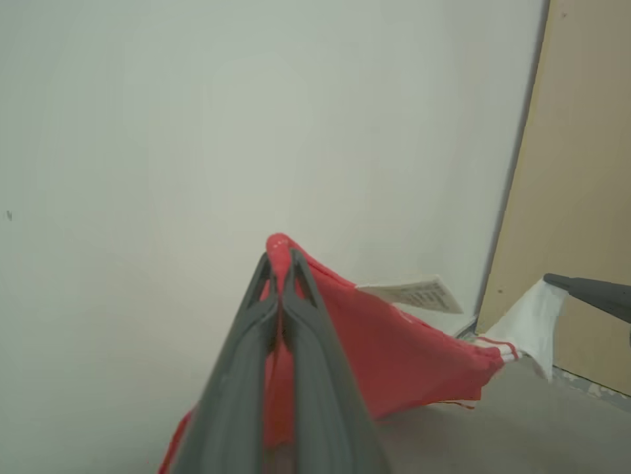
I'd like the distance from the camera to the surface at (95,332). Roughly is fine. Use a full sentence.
The camera sees the surface at (95,332) at a depth of 35 cm.

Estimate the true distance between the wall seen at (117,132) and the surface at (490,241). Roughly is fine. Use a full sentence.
The surface at (490,241) lies at a distance from the wall seen at (117,132) of about 124 cm.

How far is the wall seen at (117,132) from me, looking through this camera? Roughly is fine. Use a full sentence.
The depth of the wall seen at (117,132) is 34 cm.

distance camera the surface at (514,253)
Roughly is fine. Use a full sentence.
The estimated depth of the surface at (514,253) from the camera is 115 cm.

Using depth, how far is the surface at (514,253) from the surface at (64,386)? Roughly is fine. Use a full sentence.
The distance from the surface at (514,253) to the surface at (64,386) is 128 cm.

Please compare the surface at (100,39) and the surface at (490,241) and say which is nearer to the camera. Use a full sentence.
Measured from the camera, the closer of the surface at (100,39) and the surface at (490,241) is the surface at (100,39).

